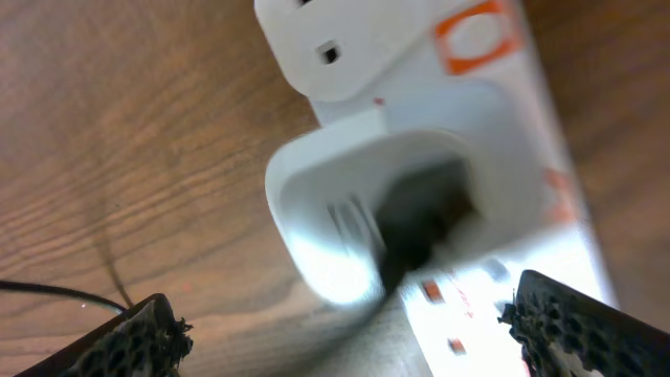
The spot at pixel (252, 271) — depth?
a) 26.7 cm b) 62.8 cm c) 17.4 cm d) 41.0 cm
c
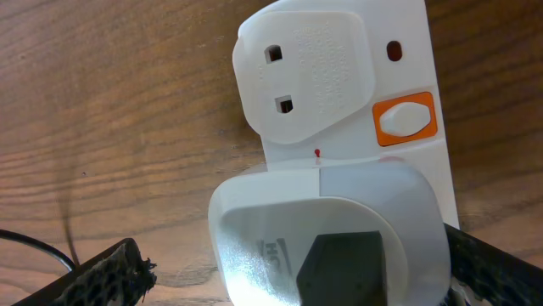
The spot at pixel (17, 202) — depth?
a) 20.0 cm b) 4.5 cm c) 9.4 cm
a
